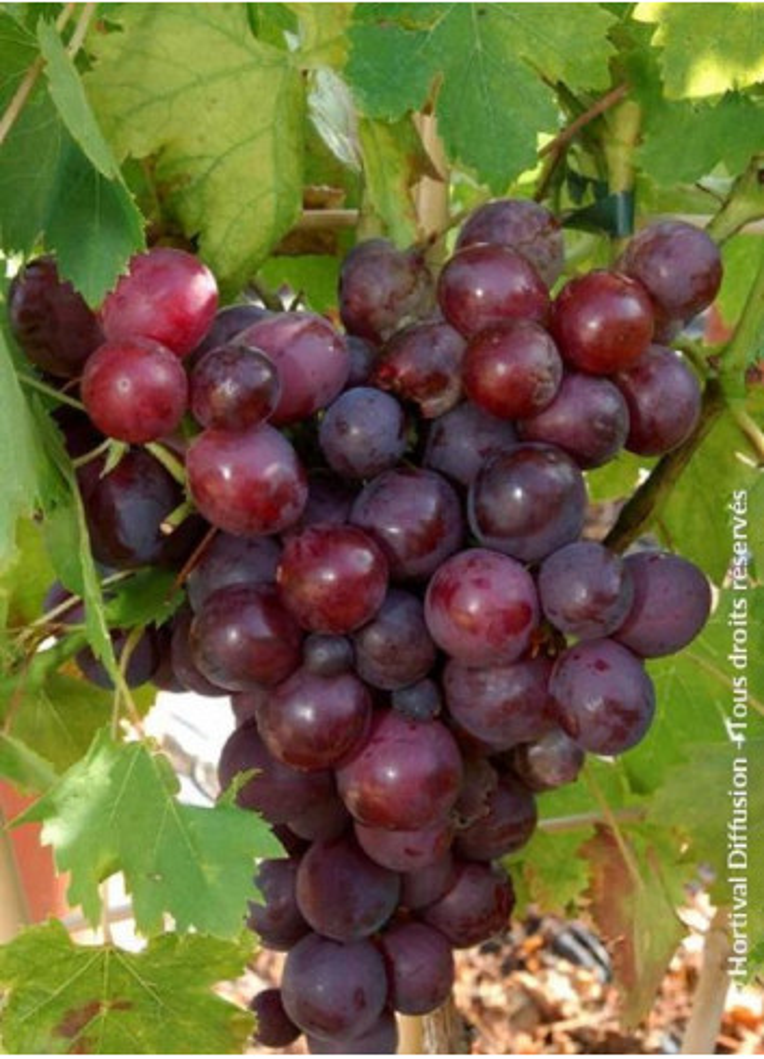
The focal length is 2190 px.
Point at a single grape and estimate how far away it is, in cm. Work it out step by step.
Pixel: (401, 774)
Opposite edges: (347, 806), (455, 743)
Size in the image = √((455 − 347)² + (806 − 743)²) = 125 px
Actual size ≈ 2.8 cm
Distance = focal length × actual size / size in the image = 2190 × 2.8 / 125 = 49.1 cm
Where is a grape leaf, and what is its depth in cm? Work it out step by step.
Pixel: (150, 841)
Opposite edges: (53, 789), (252, 895)
Size in the image = √((252 − 53)² + (895 − 789)²) = 225 px
Actual size ≈ 4.7 cm
Distance = focal length × actual size / size in the image = 2190 × 4.7 / 225 = 45.7 cm
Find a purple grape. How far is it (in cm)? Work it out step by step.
Pixel: (602, 696)
Opposite edges: (578, 644), (626, 748)
Size in the image = √((626 − 578)² + (748 − 644)²) = 115 px
Actual size ≈ 2.5 cm
Distance = focal length × actual size / size in the image = 2190 × 2.5 / 115 = 47.6 cm
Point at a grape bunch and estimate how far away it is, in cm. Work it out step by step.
Pixel: (386, 564)
Opposite edges: (386, 245), (386, 1051)
Size in the image = 1051 − 245 = 806 px
Actual size ≈ 17.5 cm
Distance = focal length × actual size / size in the image = 2190 × 17.5 / 806 = 47.5 cm
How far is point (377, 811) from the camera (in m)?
0.483
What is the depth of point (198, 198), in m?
0.496
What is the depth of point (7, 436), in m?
0.439
